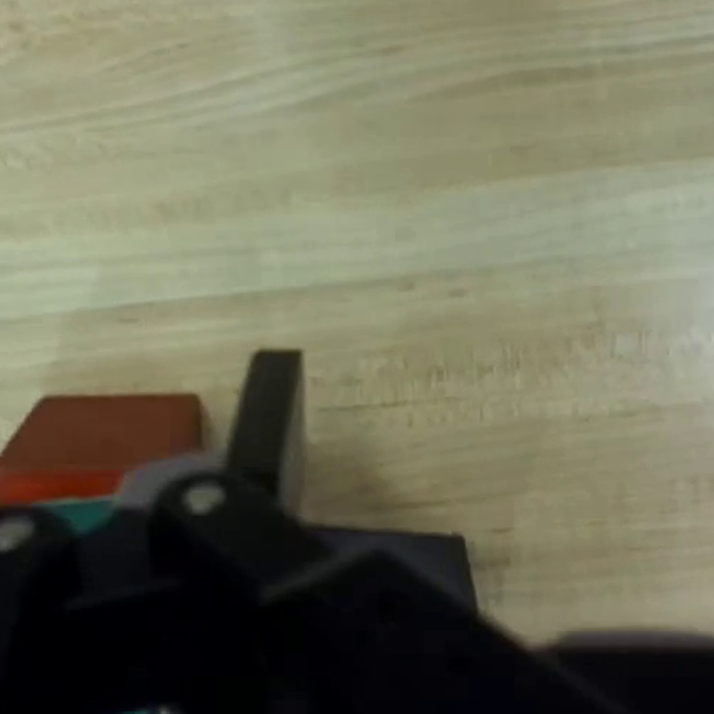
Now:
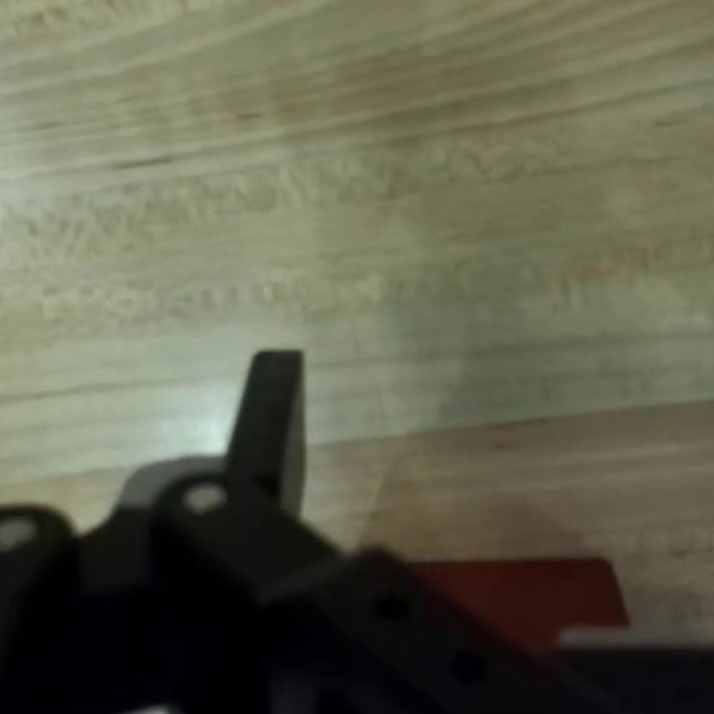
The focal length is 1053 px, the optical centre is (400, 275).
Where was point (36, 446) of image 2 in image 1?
out of view
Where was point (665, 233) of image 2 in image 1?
[213, 188]
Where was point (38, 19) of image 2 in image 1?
out of view
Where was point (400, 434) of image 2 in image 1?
[71, 308]
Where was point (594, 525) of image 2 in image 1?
[191, 367]
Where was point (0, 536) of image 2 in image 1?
on the gripper
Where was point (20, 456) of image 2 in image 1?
out of view
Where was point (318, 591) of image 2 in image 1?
on the gripper
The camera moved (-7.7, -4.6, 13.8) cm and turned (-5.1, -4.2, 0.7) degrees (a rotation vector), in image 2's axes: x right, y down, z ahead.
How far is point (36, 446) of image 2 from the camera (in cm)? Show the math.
In image 1: out of view, so can't triangulate
Depth ≈ 19.1 cm
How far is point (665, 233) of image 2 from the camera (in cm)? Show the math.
In image 1: (213, 188)
Lens distortion: small
With the camera's turn undone = (213, 188) rotated by (5.1, 4.2, -0.7) degrees = (289, 96)
Shift in x = 289 - 665 = -376 px
Pixels from centre = 289 - 400 = -111 px
Depth = (focal length * move right - pixels from centre * move ahead) / shift = (1053 * (-7.7) - (-111) * 13.8) / (-376) = (-8108.1 - (-1531.8)) / (-376) = -6576.3 / (-376) = 17.5 cm
